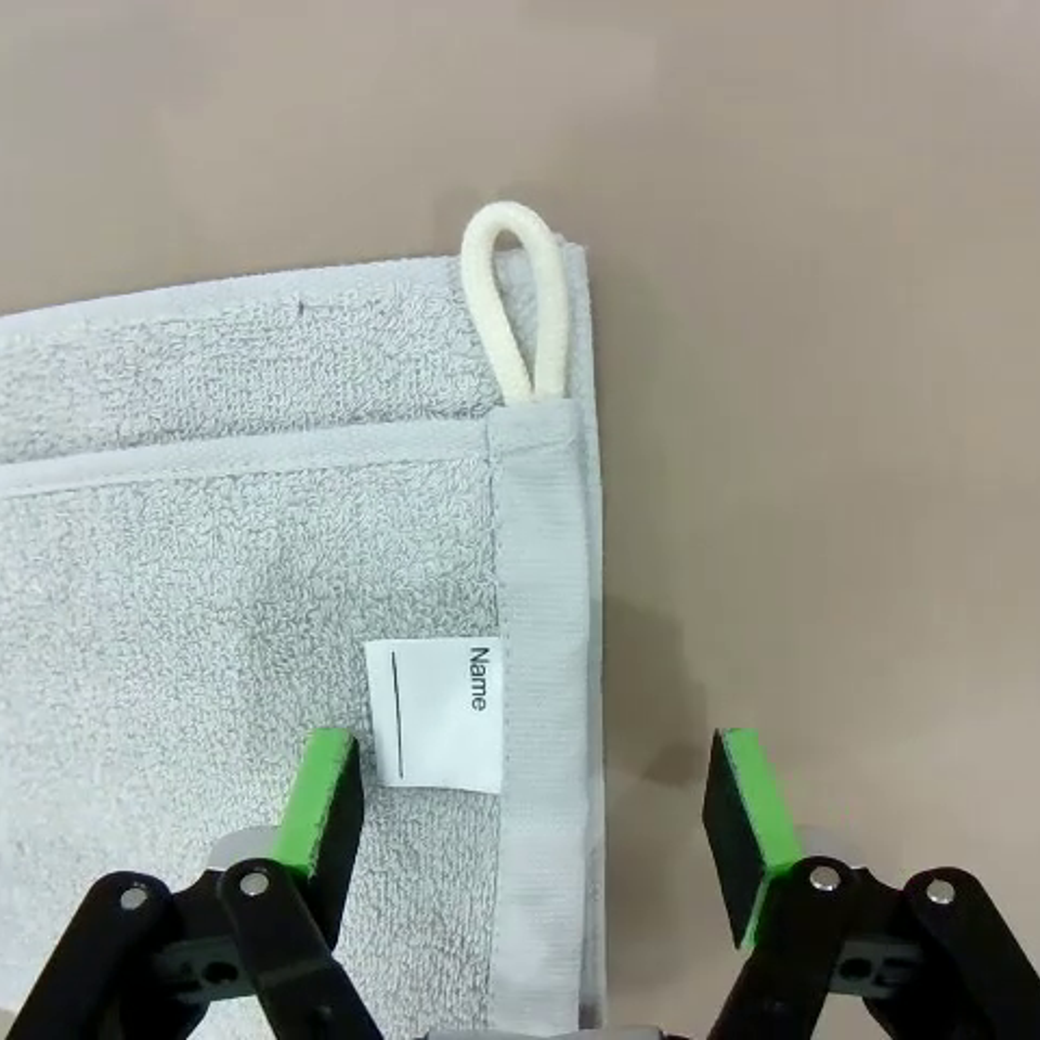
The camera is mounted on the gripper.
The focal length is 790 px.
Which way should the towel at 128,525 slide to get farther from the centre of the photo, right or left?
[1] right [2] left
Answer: 2
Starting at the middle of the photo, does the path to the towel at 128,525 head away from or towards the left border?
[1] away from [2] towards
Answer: 2
